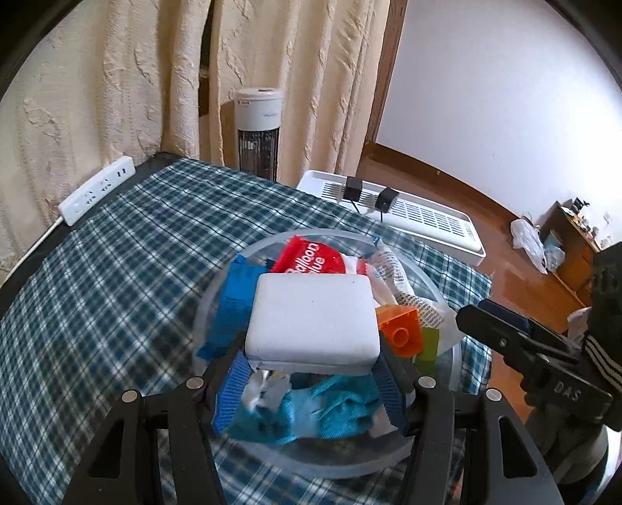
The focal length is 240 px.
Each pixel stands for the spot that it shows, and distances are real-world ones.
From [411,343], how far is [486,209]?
2734mm

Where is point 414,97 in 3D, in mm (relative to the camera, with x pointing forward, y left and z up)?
(1661, -965, 1662)

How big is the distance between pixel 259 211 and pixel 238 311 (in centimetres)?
17.8

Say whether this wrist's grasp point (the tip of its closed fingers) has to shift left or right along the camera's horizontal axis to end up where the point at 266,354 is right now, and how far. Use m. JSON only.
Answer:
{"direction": "left", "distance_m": 0.019}

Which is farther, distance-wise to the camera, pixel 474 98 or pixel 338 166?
pixel 474 98

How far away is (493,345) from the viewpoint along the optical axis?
0.365 ft

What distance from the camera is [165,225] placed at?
27.5cm

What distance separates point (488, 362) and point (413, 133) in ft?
7.96

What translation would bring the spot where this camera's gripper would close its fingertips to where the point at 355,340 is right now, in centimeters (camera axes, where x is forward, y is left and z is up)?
(-3.1, -1.9, 0.6)

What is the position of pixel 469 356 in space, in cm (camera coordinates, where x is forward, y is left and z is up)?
(20.1, -16.4, -8.8)

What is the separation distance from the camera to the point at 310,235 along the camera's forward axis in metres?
0.25

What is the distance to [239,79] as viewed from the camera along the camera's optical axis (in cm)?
45.3

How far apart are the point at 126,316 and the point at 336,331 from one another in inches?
8.67

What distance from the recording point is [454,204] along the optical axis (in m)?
1.99

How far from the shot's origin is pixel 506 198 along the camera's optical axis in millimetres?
1821

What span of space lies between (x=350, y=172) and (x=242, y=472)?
1.37 m

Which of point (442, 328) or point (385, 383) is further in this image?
point (442, 328)

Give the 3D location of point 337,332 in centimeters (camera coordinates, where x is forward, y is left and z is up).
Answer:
(10.0, -1.0, -2.6)

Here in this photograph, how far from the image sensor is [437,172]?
6.849 ft

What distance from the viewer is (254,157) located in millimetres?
570

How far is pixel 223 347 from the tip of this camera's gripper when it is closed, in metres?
0.06

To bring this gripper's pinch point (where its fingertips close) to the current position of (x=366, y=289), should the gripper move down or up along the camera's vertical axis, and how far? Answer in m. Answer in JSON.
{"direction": "up", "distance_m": 0.026}

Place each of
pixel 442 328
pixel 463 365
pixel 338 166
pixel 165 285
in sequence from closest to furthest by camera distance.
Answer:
pixel 442 328 < pixel 463 365 < pixel 165 285 < pixel 338 166

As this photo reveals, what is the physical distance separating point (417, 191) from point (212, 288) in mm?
2244

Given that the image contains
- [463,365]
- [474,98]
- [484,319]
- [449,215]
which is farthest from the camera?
[474,98]

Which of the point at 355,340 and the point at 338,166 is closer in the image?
the point at 355,340

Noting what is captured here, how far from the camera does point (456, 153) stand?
184.6cm
